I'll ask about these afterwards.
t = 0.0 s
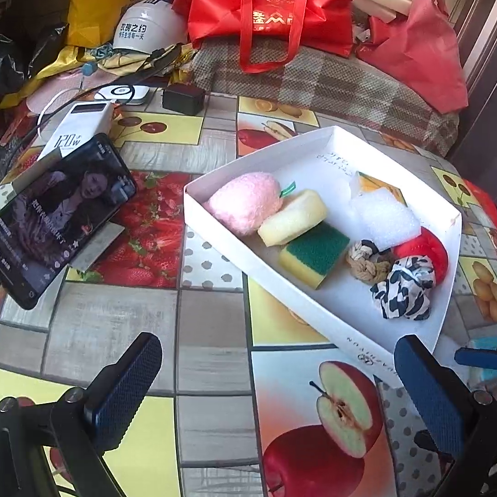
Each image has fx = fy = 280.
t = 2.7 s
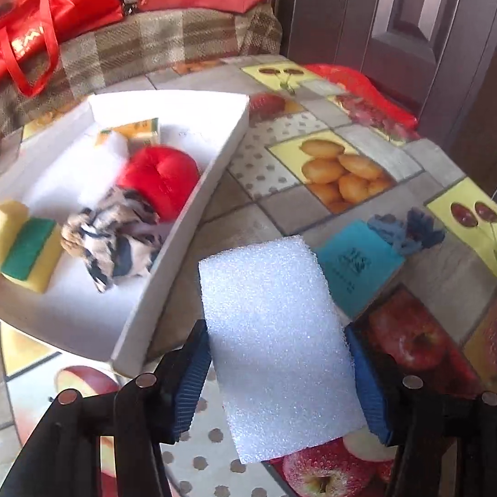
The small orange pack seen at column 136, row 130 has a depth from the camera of 24.0 centimeters.
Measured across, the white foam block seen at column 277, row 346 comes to 5.1 centimeters.
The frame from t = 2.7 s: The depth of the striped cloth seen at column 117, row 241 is 14.9 centimeters.
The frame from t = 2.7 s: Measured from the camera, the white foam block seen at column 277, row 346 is 10.0 centimeters away.
